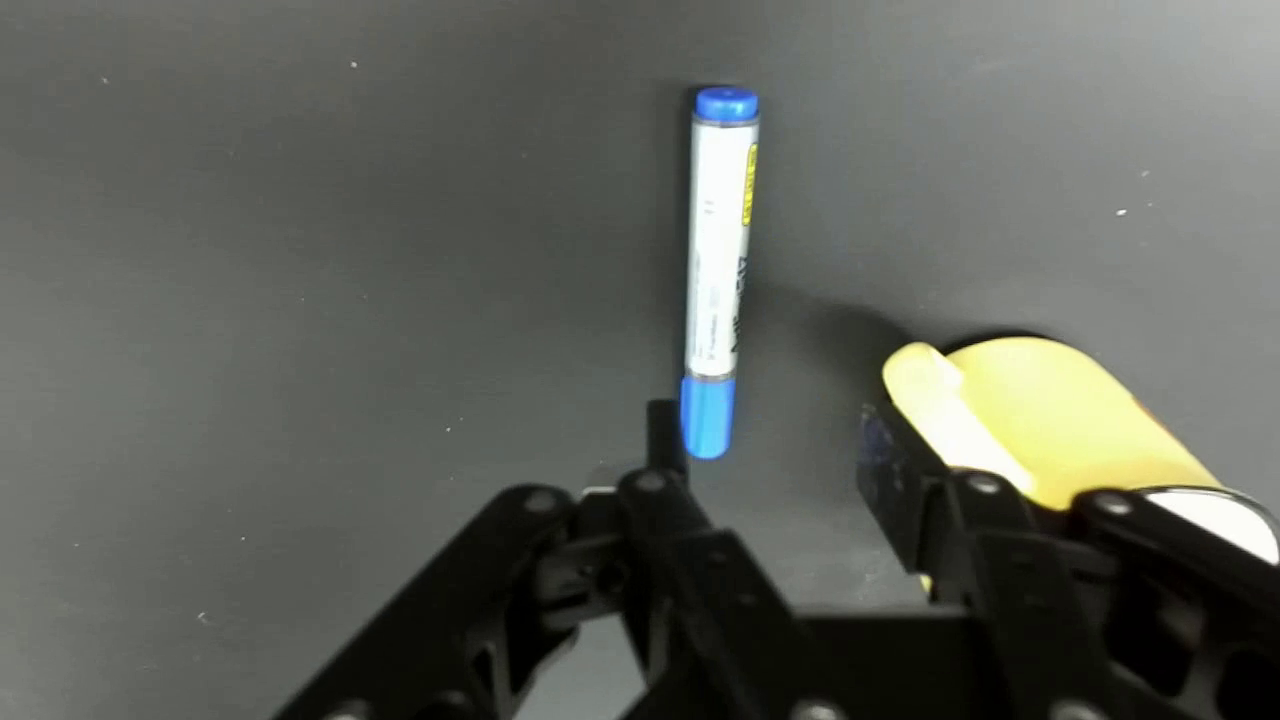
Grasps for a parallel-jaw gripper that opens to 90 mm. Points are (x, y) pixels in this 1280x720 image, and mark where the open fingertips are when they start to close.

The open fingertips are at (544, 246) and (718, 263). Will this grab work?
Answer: No

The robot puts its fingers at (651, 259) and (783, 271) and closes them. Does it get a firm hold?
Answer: Yes

